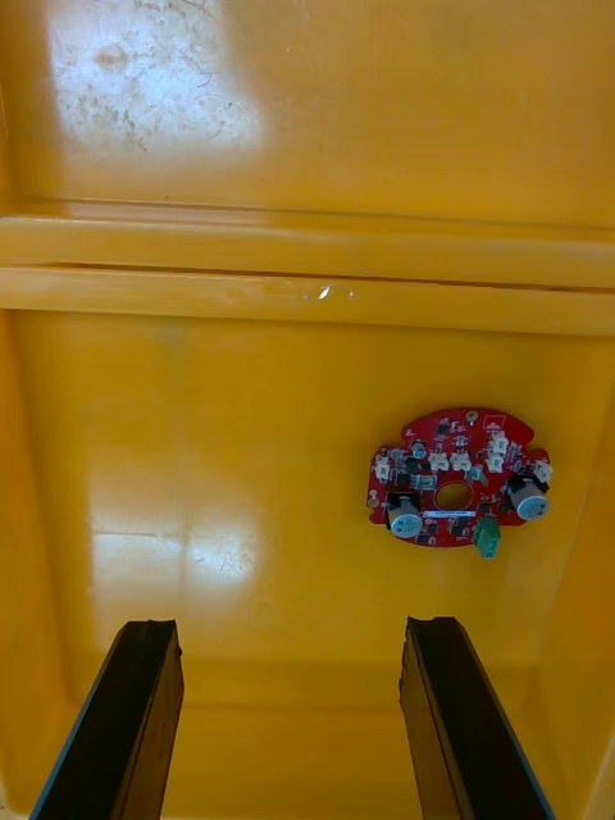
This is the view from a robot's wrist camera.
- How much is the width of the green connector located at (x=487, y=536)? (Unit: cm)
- 1.3 cm
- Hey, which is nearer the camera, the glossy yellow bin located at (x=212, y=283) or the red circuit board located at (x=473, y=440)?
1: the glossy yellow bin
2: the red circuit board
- 1
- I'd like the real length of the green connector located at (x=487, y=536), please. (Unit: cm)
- 2.1 cm
